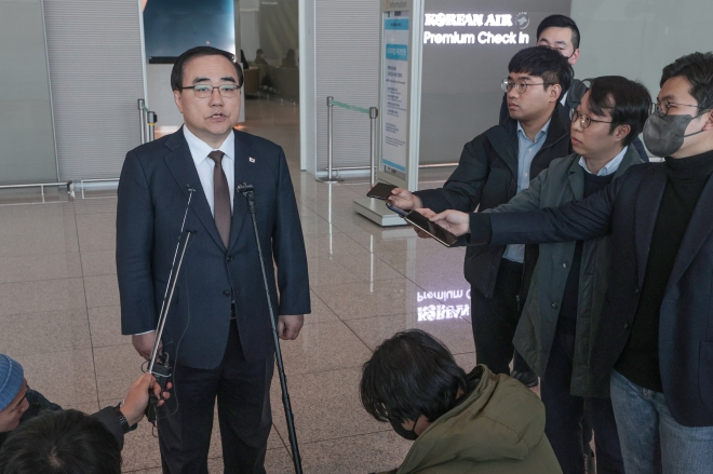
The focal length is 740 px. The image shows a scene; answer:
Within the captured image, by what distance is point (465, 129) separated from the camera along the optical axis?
32.9 ft

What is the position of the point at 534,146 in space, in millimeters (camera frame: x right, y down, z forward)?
(733, -375, 3074)

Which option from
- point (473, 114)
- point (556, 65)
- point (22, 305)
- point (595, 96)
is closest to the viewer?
point (595, 96)

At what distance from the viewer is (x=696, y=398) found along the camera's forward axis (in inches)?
77.2

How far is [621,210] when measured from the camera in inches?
87.8

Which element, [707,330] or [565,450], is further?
[565,450]

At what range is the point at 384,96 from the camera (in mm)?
7660

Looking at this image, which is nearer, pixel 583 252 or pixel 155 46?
pixel 583 252

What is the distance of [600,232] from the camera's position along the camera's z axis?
2.47 metres

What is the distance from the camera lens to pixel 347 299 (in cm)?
529

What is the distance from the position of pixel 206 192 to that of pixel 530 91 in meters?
1.33

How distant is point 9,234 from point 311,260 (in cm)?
296

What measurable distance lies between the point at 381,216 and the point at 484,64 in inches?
138

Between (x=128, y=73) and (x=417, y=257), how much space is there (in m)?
4.67

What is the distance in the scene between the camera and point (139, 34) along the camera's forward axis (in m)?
8.88

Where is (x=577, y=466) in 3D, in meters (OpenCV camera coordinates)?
(0.85, 0.88, 2.86)

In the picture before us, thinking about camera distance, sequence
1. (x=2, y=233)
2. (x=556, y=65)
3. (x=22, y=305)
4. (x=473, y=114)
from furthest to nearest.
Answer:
(x=473, y=114) → (x=2, y=233) → (x=22, y=305) → (x=556, y=65)

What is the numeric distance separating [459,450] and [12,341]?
145 inches

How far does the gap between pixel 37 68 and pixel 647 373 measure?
8.03 m

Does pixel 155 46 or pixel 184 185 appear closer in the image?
pixel 184 185

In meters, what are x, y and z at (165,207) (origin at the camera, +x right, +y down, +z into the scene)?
(-0.65, -0.10, 2.53)

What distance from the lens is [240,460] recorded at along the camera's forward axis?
2885mm

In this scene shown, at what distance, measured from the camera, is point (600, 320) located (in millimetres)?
2342
